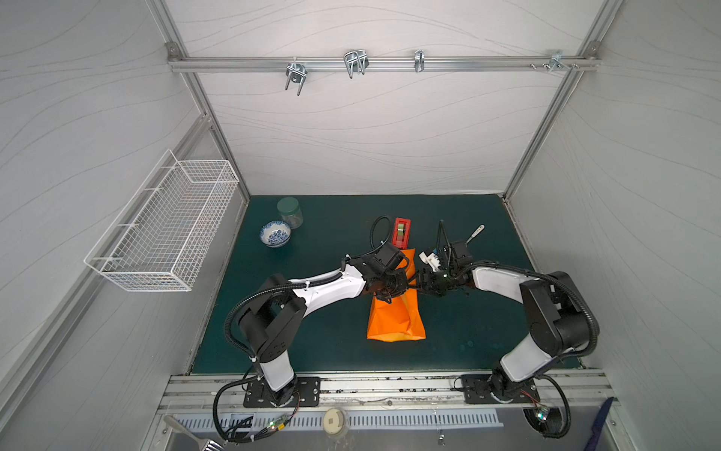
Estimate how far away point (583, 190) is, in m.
0.855
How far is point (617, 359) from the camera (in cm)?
74.3
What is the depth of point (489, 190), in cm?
127.7
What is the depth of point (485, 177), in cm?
121.4
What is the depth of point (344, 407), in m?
0.743
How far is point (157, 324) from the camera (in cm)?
72.1
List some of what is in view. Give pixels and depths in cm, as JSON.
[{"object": "white wire basket", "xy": [161, 238], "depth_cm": 70.0}, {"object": "fork with white handle", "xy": [481, 227], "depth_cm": 112.6}, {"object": "blue white ceramic bowl", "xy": [275, 233], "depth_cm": 109.4}, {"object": "aluminium base rail", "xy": [590, 388], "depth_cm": 77.8}, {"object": "metal ring clamp", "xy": [419, 64], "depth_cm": 80.5}, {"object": "round white puck", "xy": [333, 418], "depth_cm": 62.0}]
